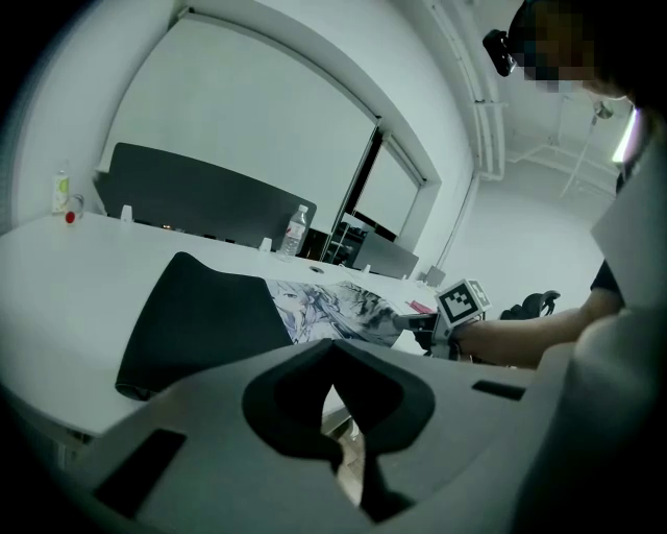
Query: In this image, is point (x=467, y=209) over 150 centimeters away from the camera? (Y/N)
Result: Y
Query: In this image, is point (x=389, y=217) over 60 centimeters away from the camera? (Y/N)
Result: Y
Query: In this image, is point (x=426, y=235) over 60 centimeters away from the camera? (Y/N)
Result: Y
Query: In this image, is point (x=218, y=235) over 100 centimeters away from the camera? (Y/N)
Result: N
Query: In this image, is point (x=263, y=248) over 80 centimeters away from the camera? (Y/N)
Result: N
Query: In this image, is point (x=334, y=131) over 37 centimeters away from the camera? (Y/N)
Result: Y
